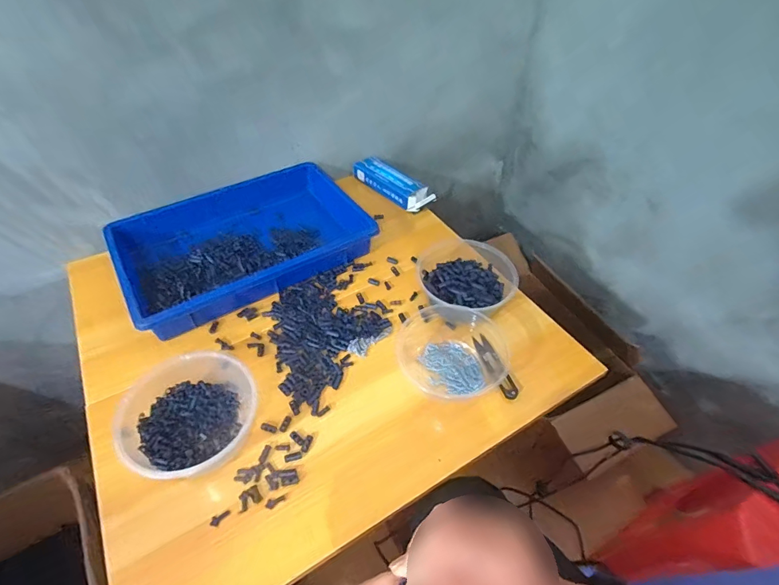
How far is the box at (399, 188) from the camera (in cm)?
82.0
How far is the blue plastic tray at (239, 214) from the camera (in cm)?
69.4
